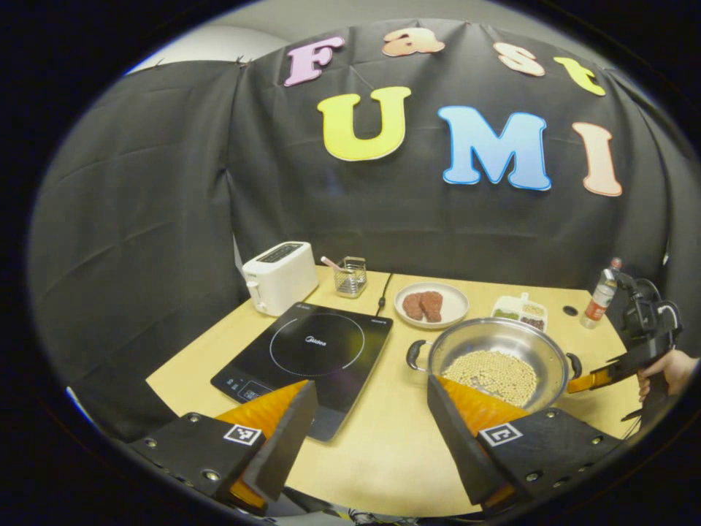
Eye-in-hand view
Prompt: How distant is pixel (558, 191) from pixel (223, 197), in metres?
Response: Just about 1.330 m.

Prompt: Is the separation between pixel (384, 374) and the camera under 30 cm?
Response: nope

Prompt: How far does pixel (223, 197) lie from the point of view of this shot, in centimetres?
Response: The depth is 94.3 cm.

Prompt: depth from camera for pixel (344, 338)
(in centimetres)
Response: The depth is 47.5 cm.

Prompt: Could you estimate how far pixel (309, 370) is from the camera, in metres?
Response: Roughly 0.394 m.

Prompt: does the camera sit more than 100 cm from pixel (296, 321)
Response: nope

